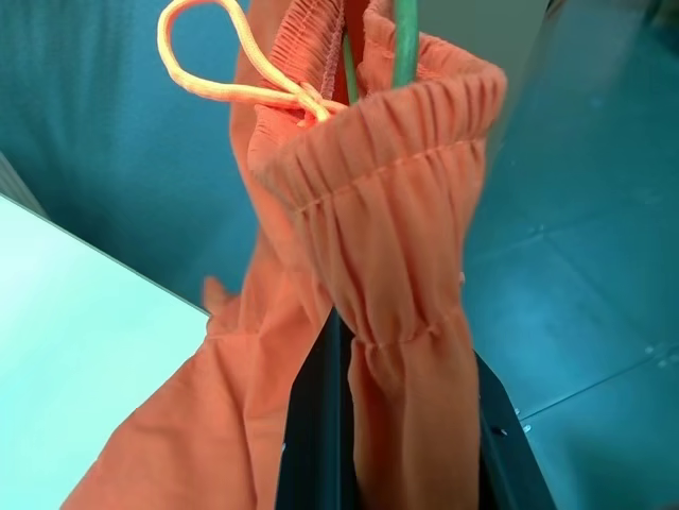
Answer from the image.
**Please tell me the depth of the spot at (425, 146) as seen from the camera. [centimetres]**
Approximately 6.0 cm

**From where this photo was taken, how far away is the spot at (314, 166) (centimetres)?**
Approximately 6.0 cm

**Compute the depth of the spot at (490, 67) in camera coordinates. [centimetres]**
Approximately 6.9 cm

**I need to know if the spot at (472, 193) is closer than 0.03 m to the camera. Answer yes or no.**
No

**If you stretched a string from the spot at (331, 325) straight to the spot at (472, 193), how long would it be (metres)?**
Approximately 0.032 m

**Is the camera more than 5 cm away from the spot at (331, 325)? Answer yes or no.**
Yes

